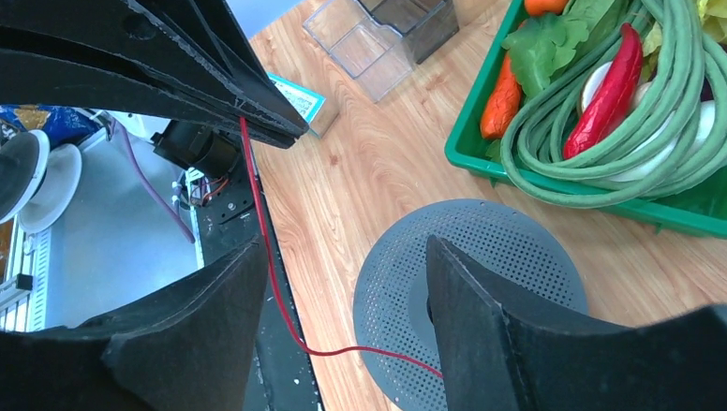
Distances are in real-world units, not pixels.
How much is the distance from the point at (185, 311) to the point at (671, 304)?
409 mm
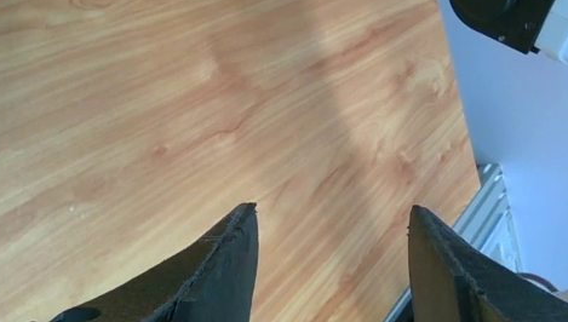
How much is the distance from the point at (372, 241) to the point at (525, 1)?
281 mm
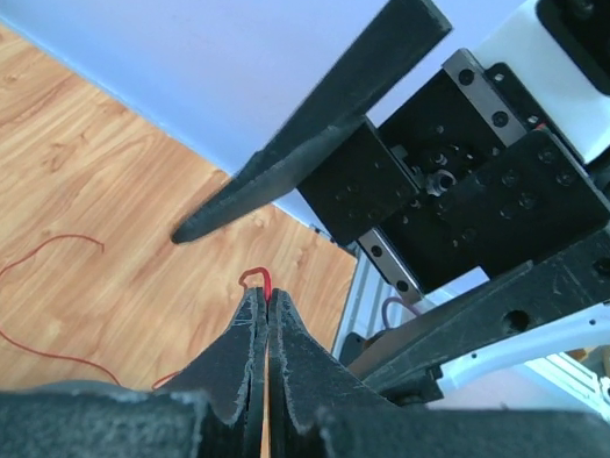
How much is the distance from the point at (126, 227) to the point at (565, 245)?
531 mm
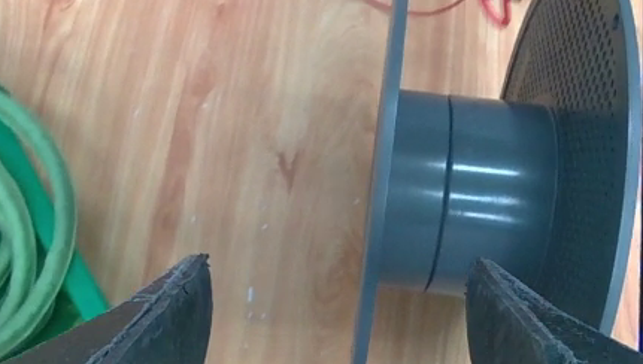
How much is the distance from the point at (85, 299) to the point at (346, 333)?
134 mm
